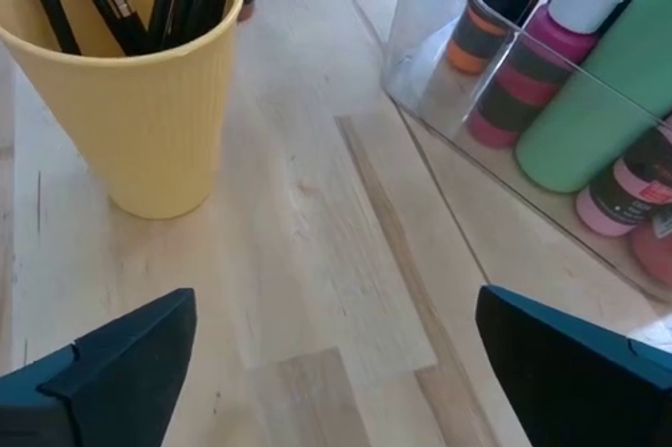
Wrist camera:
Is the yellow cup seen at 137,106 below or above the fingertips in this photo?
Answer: The yellow cup seen at 137,106 appears above the fingertips in the photo.
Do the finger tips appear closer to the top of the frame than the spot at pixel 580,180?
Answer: No.
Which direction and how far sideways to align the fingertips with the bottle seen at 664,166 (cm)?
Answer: Probably 15.9 cm right.
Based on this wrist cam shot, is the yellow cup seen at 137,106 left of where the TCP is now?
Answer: yes
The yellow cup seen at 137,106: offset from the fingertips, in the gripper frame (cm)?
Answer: It's 6.6 cm left, 4.6 cm up and 4.9 cm forward.
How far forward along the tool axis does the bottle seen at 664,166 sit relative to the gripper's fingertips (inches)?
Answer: That'd be 4.2 in.
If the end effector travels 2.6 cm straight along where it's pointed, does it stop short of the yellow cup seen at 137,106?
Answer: yes
